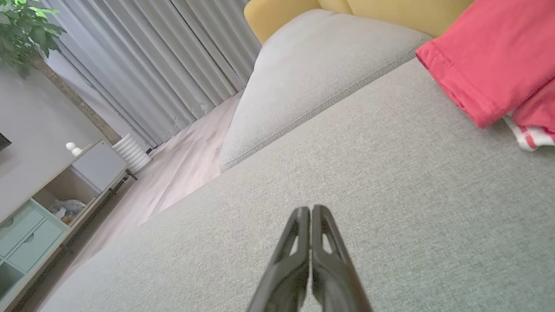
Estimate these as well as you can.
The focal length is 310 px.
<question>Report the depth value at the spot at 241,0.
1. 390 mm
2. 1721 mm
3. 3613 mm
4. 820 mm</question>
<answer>3</answer>
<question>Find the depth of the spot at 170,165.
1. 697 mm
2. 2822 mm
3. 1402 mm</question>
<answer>2</answer>
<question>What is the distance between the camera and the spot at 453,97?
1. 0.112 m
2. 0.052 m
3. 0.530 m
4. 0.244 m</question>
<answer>4</answer>
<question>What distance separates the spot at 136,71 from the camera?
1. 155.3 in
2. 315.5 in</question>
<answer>1</answer>
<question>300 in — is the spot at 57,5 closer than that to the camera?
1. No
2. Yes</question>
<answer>2</answer>
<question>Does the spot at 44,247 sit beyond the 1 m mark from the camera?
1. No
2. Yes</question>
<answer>2</answer>
